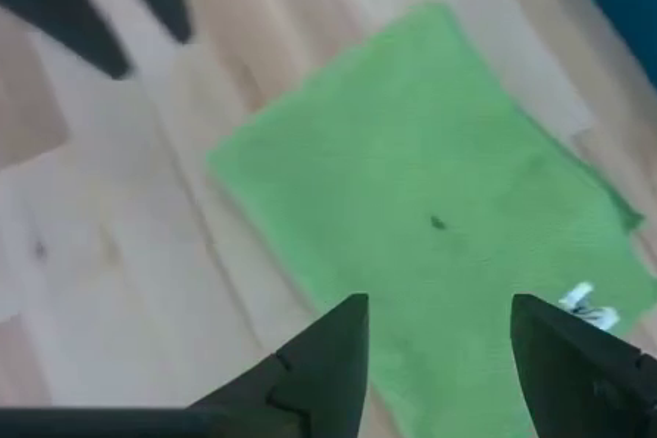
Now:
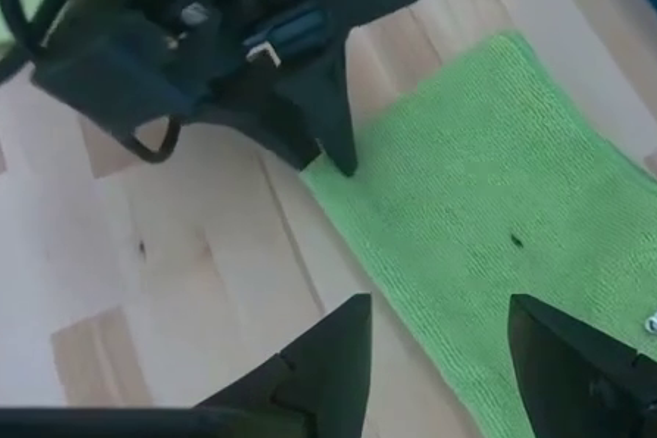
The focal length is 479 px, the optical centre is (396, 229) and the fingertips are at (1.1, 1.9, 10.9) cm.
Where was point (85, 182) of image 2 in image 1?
out of view
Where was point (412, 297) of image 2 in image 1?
[330, 286]
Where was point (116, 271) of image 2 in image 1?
[13, 277]
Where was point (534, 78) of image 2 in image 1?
[458, 52]
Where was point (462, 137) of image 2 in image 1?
[385, 116]
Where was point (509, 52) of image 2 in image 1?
[432, 23]
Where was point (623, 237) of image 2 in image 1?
[546, 218]
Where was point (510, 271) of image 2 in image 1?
[432, 255]
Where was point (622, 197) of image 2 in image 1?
[545, 178]
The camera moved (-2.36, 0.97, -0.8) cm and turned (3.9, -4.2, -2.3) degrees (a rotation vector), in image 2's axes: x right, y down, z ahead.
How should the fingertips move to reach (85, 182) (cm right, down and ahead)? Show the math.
Same point in image 1: out of view, so can't triangulate
Depth by eye ≈ 26.4 cm
Right of the camera ≈ -17.3 cm
Down from the camera ≈ -2.6 cm
From the fingertips = (right, down, depth) − fingertips = (-17.3, -2.6, 26.4) − (1.1, 1.9, 10.9) = (-18.4, -4.5, 15.5) cm
Between the fingers? no
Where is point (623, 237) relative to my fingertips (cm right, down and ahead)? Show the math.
Same point in image 1: (546, 218)
Lens distortion: small
With the camera's turn undone = (546, 218) rotated by (-3.9, 4.2, 2.3) degrees = (585, 258)
Parallax in x = 585 − 623 = -38 px
Pixels from centre = 585 − 396 = 189 px
Depth = (focal length × move right − pixels from centre × move ahead) ÷ parallax = (479 × (-2.36) − 189 × (-0.8)) ÷ (-38) = (-1130.44 − (-151.2)) ÷ (-38) = -979.24 ÷ (-38) = 25.8 cm
Right of the camera = (x − centre x) × depth ÷ focal length = (623 − 396) × 25.8 ÷ 479 = 12.2 cm
Down from the camera = (y − centre y) × depth ÷ focal length = (237 − 229) × 25.8 ÷ 479 = 0.4 cm
From the fingertips = (right, down, depth) − fingertips = (12.2, 0.4, 25.8) − (1.1, 1.9, 10.9) = (11.1, -1.5, 14.9) cm
Between the fingers? no
